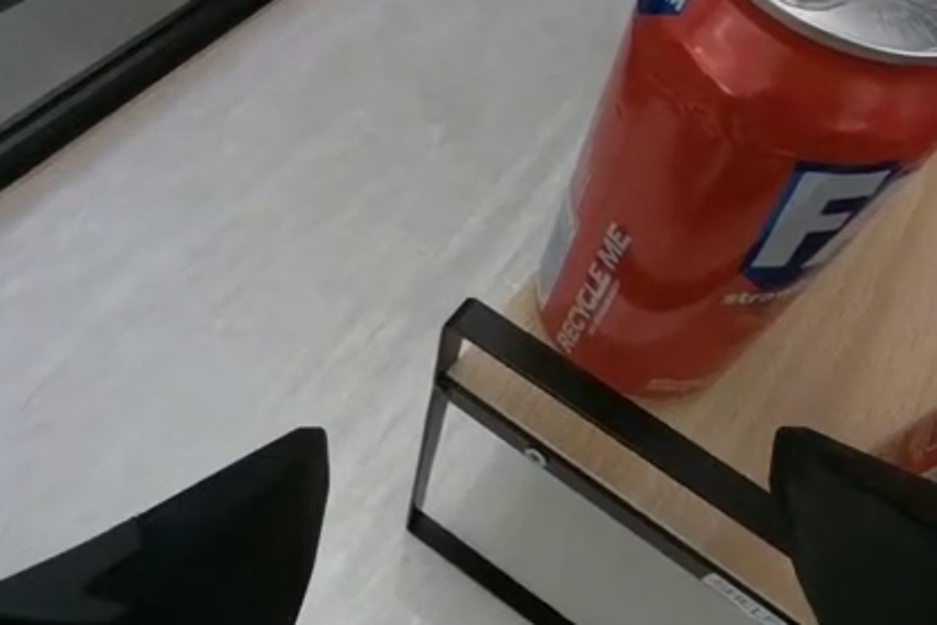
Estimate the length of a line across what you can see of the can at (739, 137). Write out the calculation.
Real size ≈ 5.5 cm
Opposite edges: (607, 83), (878, 195)
Size in pixels = √((878 - 607)² + (195 - 83)²) = 293 px
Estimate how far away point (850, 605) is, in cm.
8.6
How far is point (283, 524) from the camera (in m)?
0.09
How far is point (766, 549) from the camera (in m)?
0.19
